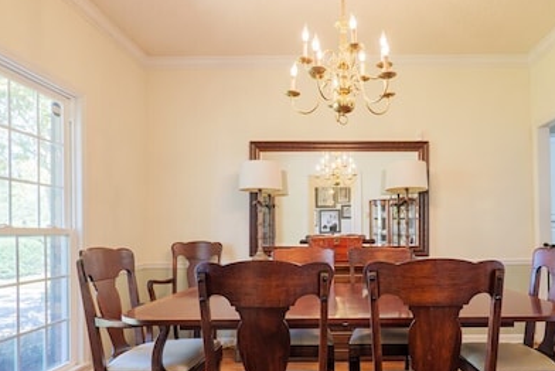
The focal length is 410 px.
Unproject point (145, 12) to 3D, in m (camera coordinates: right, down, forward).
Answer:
(-0.96, -1.28, 3.41)

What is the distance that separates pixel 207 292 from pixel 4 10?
87.5 inches

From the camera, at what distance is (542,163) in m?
3.58

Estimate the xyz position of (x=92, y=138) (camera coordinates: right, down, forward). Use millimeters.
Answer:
(-1358, -335, 3370)

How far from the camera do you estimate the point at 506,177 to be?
369 cm

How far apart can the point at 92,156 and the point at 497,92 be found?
3.59 metres

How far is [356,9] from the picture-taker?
10.2 ft

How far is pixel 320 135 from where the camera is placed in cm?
396

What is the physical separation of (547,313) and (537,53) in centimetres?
307

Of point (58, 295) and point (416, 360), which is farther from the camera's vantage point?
point (58, 295)

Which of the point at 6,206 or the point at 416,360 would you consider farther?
the point at 6,206

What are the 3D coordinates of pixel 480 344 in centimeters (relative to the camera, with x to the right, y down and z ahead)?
(102, 80, 185)

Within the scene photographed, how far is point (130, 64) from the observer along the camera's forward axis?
13.1ft

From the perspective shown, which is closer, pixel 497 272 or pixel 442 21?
pixel 497 272

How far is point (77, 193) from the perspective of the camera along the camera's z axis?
318cm

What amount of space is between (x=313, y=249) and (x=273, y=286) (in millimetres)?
1460

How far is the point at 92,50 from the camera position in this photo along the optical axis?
3.44 metres

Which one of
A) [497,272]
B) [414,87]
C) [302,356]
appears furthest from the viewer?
[414,87]

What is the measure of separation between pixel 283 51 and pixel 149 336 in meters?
2.72

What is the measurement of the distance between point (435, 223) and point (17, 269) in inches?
128

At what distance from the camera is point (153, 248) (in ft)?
13.3

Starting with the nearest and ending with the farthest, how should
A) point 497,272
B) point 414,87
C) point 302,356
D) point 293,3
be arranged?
point 497,272 → point 302,356 → point 293,3 → point 414,87

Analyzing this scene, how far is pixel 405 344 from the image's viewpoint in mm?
2086
